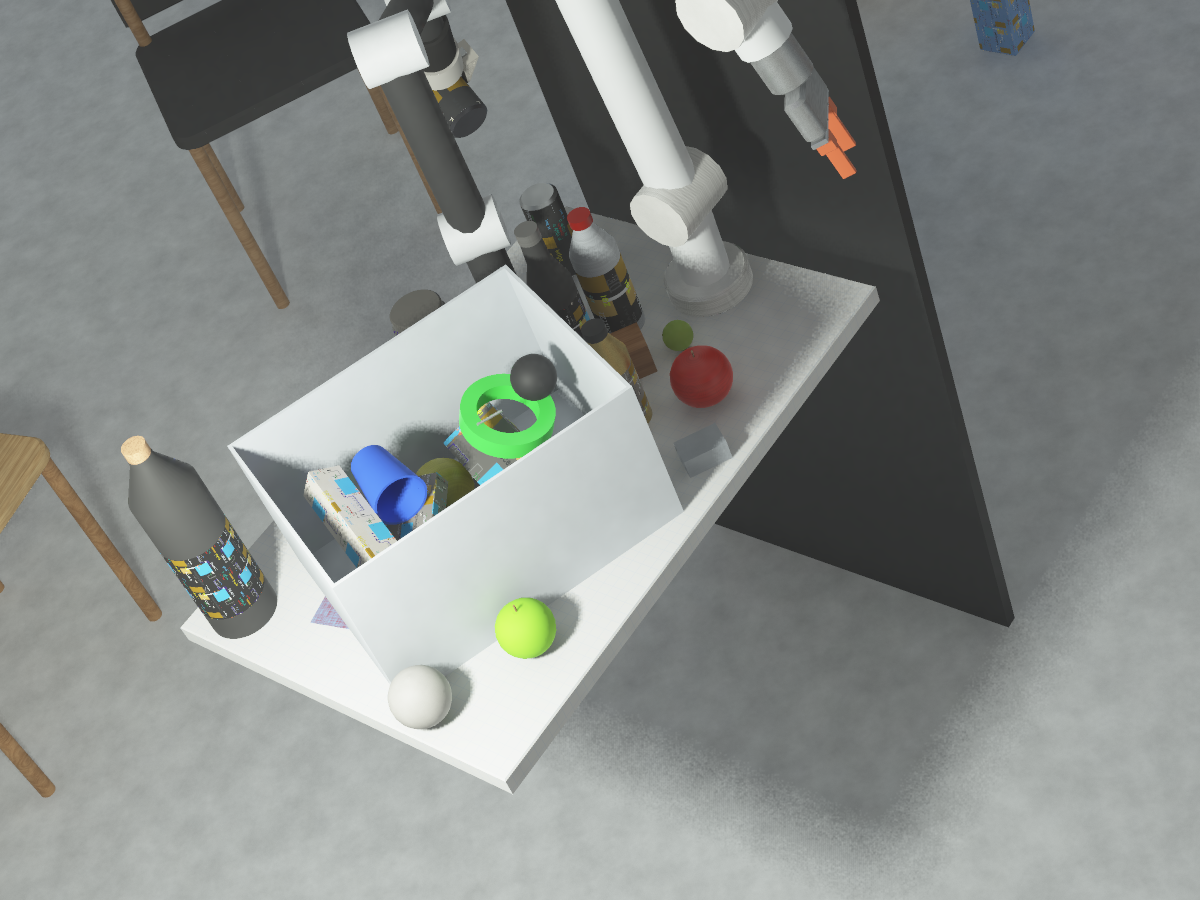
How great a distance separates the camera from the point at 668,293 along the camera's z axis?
8.974ft

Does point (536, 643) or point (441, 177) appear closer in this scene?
point (536, 643)

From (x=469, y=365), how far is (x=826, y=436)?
74.2 centimetres

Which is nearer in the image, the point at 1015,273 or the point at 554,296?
the point at 554,296

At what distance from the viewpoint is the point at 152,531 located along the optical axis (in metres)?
2.45

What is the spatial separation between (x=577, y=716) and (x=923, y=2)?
1816 millimetres

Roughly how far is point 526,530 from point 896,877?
96.6 centimetres

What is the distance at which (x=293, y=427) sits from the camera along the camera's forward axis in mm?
2525

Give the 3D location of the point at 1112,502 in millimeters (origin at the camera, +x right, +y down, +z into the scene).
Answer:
(816, 84, 3362)

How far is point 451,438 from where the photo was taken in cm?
261.1

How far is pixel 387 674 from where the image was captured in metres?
2.40

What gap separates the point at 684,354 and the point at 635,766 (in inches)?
36.77

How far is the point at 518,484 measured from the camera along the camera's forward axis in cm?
234.8

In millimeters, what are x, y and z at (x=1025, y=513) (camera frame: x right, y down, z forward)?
(685, 102, 3399)

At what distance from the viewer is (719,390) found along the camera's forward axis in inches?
101.41

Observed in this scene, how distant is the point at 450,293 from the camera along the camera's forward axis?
13.773 feet

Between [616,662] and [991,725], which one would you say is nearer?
[991,725]
